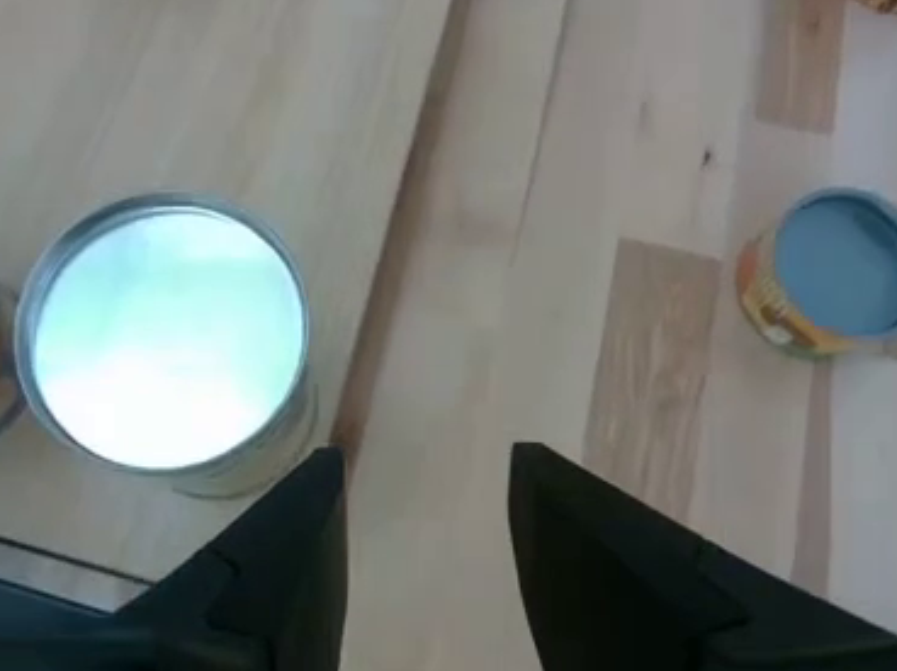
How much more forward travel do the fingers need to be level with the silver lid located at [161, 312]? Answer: 8.0 cm.
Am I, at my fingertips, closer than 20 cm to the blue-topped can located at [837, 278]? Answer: No.
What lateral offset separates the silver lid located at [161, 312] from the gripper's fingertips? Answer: Left: 5.6 cm.
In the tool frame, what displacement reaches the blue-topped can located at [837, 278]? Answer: Right: 18.4 cm, then down: 2.7 cm, then forward: 21.0 cm.
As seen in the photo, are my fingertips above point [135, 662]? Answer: Yes.
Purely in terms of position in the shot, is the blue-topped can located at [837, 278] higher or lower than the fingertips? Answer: Higher.
